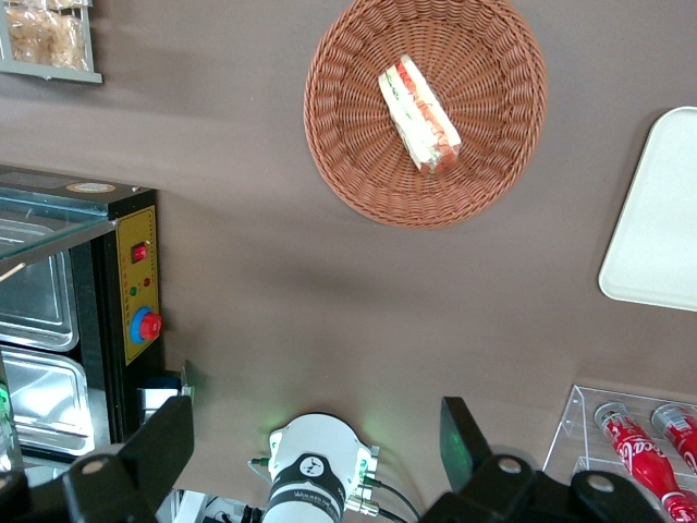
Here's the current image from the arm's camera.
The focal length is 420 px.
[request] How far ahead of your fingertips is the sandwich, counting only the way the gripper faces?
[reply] 35.8cm
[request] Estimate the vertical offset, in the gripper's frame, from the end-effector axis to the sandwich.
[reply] 17.3cm up
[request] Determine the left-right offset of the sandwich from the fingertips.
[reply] 9.2cm right
